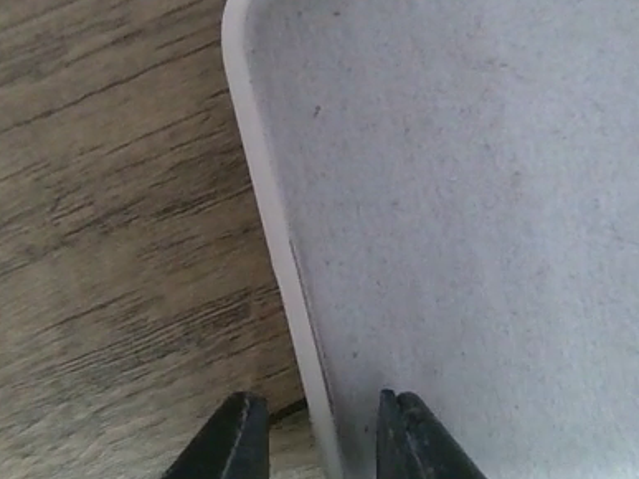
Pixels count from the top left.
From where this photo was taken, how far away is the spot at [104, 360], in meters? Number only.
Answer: 0.102
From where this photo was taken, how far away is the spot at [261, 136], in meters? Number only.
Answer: 0.094
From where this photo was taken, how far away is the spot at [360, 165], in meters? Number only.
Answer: 0.094
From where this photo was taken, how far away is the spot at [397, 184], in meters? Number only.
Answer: 0.094
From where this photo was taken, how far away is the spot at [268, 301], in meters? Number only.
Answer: 0.100
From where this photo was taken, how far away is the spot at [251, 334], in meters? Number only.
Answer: 0.101
